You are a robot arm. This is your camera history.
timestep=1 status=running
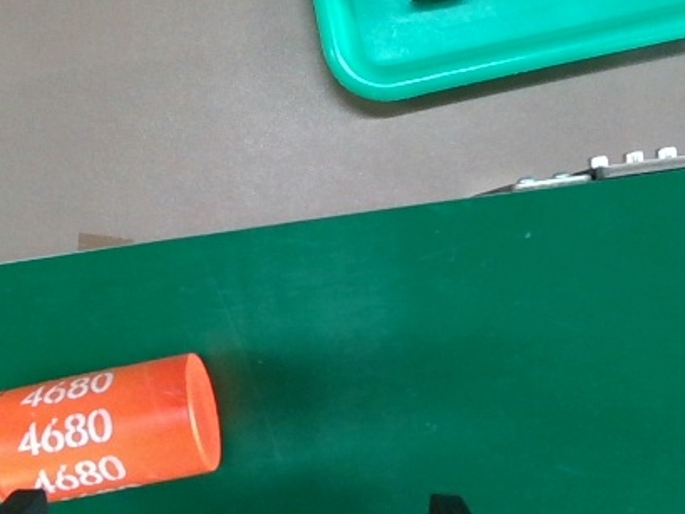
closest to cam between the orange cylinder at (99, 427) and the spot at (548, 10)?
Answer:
The orange cylinder at (99, 427).
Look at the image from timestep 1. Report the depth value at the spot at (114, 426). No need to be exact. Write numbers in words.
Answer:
Twenty-three centimetres.
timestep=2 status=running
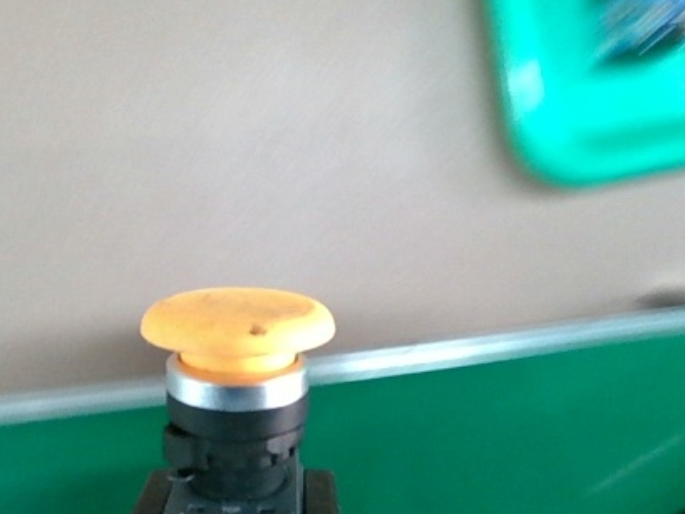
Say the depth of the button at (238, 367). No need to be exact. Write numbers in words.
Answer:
Thirteen centimetres.
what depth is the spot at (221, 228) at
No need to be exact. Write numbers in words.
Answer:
Twenty-seven centimetres.
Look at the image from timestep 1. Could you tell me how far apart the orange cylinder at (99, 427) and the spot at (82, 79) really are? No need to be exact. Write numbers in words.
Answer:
Nineteen centimetres.
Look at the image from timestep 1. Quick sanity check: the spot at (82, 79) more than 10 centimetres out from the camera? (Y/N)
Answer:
Y.
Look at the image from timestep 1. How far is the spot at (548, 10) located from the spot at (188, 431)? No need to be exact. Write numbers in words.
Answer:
Twenty-seven centimetres.
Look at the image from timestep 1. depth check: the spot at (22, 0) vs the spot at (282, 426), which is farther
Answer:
The spot at (22, 0).
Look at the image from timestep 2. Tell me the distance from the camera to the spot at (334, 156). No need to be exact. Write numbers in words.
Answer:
Twenty-eight centimetres.
